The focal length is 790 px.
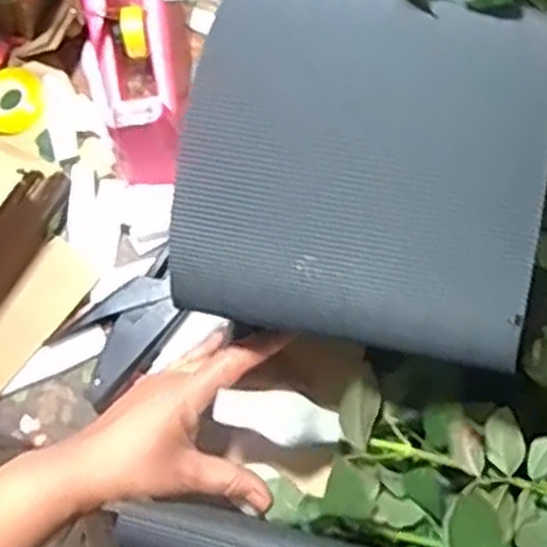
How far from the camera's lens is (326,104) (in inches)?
18.76

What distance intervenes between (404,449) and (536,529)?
0.321 ft

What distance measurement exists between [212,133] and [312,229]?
8.4 centimetres

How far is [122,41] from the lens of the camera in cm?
67.3

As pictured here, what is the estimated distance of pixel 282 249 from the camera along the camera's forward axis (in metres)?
0.474

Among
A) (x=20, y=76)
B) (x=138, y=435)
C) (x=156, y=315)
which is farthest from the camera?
(x=20, y=76)

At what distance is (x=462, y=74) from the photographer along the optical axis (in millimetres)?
457

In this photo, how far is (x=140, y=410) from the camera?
54.6cm

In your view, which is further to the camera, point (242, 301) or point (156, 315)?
point (156, 315)

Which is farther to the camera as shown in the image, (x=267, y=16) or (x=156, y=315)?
(x=156, y=315)

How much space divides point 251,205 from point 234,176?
21 millimetres

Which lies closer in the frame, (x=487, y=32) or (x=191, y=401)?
(x=487, y=32)

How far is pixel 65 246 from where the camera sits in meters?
0.720

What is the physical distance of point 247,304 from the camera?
484 millimetres

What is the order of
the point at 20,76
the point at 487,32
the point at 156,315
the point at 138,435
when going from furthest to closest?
the point at 20,76 → the point at 156,315 → the point at 138,435 → the point at 487,32

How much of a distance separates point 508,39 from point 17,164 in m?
0.401

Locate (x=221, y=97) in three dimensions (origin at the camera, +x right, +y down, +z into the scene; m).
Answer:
(-0.032, -0.107, 0.477)

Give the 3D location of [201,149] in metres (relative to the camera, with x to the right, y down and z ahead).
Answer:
(-0.043, -0.075, 0.477)

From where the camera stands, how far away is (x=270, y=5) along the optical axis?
48.2cm

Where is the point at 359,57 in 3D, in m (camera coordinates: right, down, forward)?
(0.053, -0.135, 0.477)

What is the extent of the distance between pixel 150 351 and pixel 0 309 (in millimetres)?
140

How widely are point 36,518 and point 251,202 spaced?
0.737 feet

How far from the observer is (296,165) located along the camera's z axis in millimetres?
472
